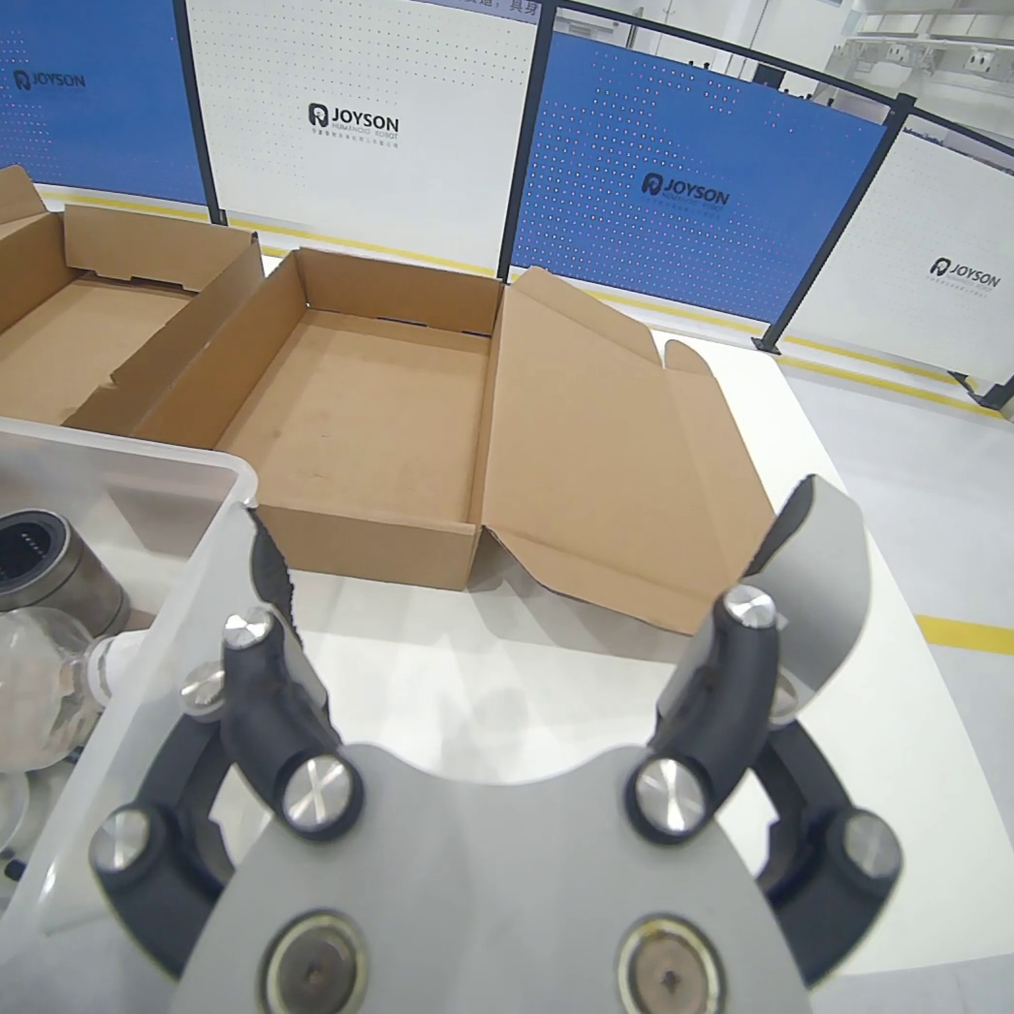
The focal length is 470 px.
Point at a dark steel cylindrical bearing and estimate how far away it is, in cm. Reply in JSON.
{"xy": [40, 573], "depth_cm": 19.8}
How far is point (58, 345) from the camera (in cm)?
39.9
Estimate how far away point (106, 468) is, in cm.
23.0
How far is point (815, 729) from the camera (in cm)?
28.2
